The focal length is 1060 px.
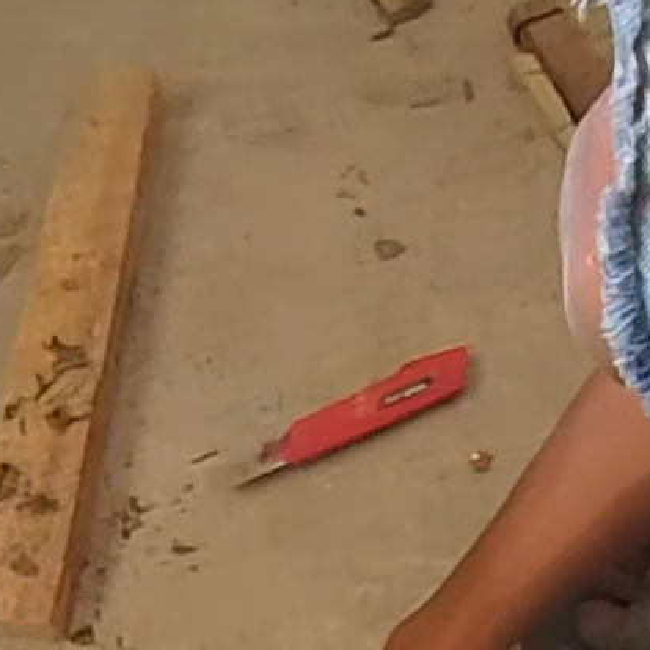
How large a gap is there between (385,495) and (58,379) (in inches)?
8.31

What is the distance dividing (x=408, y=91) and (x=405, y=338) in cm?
21.7

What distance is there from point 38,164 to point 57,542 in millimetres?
325

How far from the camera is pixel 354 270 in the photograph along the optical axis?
0.742 meters

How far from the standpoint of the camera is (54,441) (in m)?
0.631

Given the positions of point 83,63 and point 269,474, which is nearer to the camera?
point 269,474

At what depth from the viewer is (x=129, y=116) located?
77.7 cm

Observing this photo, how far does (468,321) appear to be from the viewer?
71.8cm

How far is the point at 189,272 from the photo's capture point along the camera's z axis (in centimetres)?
74.0

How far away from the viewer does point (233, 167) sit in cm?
78.7

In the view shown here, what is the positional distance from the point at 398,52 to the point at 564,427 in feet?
1.413

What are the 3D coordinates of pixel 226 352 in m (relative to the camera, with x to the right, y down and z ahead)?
(-0.065, 0.019, 0.708)

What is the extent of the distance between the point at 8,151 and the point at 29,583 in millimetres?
357

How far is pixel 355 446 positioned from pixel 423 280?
140 millimetres

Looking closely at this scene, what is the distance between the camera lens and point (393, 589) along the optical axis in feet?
2.014

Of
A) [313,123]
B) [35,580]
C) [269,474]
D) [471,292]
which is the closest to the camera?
[35,580]

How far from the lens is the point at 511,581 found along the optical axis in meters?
0.480

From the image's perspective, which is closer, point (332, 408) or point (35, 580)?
point (35, 580)

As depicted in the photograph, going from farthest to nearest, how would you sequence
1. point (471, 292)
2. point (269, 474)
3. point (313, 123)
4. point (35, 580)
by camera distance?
point (313, 123) > point (471, 292) > point (269, 474) > point (35, 580)

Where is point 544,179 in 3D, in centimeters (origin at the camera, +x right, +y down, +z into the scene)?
(15.7, -10.4, 76.5)

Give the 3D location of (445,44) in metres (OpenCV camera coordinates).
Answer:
(0.094, -0.217, 0.839)

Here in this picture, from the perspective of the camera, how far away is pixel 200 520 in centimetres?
64.2
